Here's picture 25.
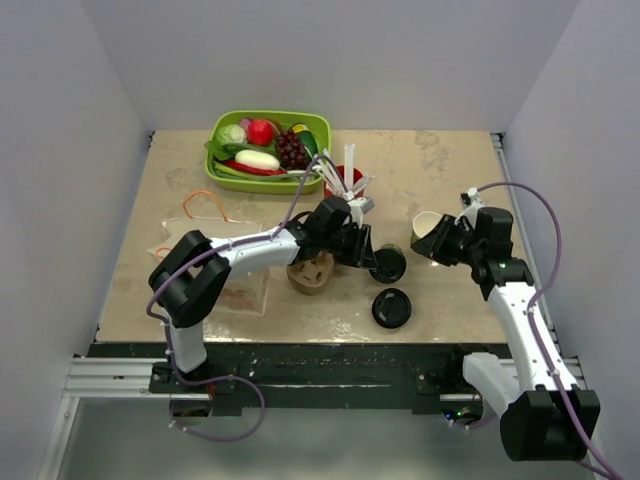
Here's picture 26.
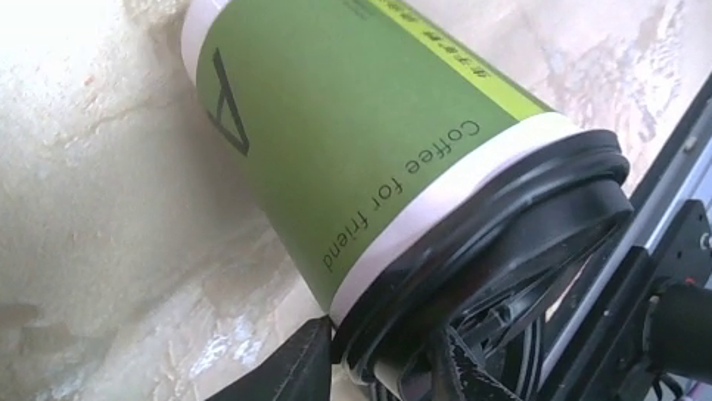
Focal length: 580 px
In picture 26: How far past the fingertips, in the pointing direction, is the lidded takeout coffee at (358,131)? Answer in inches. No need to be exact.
around 1 in

